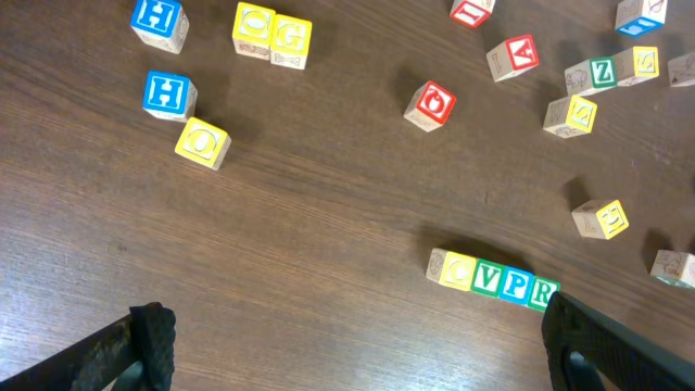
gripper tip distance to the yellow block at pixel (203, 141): 22 cm
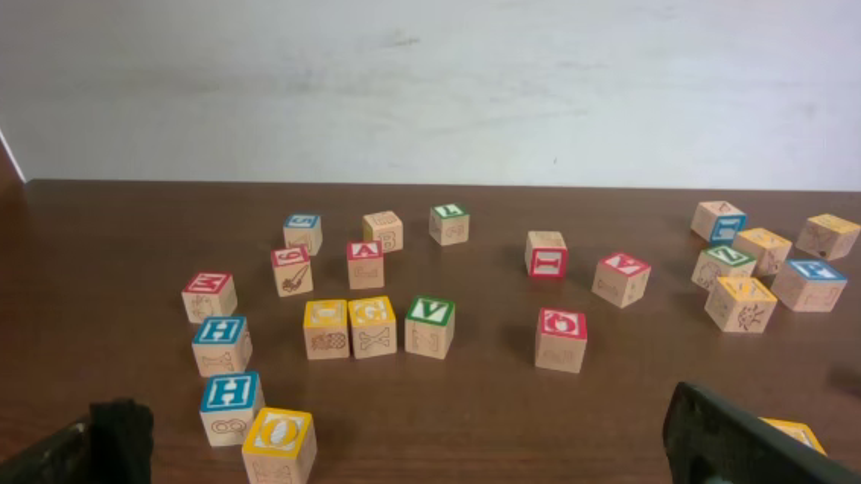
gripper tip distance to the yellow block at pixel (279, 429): 19 cm
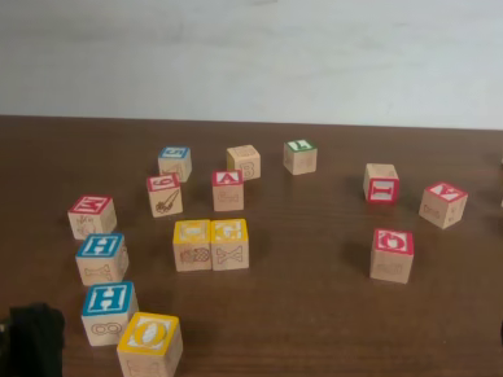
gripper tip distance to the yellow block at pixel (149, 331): 19 cm
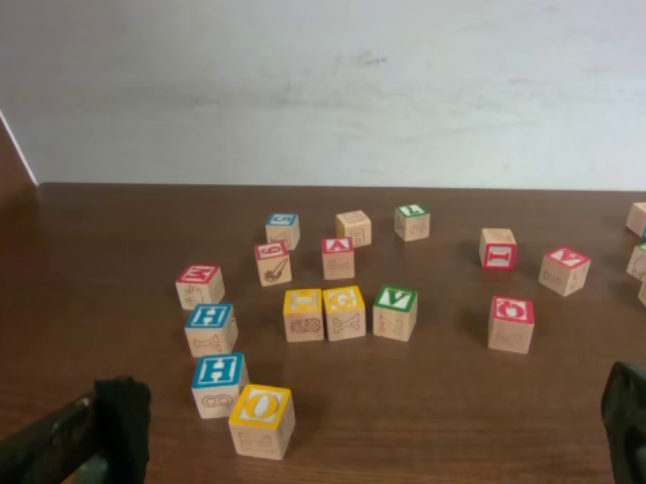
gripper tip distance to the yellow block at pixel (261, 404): 19 cm
